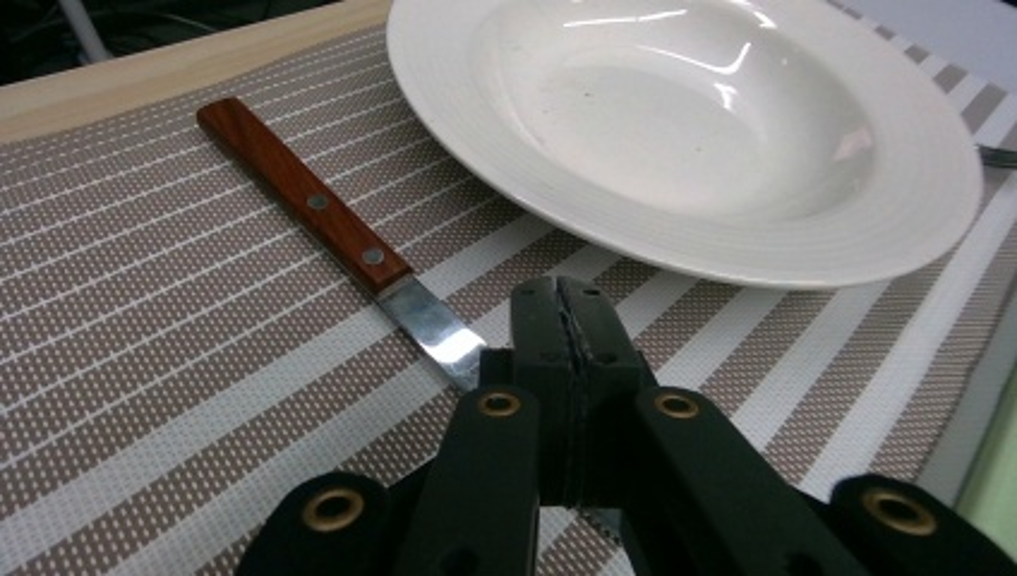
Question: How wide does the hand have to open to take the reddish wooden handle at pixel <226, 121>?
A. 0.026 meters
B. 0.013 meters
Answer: B. 0.013 meters

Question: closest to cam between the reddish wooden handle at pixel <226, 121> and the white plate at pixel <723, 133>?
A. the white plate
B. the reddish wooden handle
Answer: B. the reddish wooden handle

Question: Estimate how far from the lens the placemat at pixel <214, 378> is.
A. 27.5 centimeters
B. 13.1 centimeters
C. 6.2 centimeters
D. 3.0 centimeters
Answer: B. 13.1 centimeters

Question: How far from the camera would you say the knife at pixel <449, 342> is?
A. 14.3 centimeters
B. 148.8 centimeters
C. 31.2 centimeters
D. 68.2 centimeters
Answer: A. 14.3 centimeters

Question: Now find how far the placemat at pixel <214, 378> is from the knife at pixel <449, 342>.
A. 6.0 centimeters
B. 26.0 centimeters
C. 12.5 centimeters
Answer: A. 6.0 centimeters

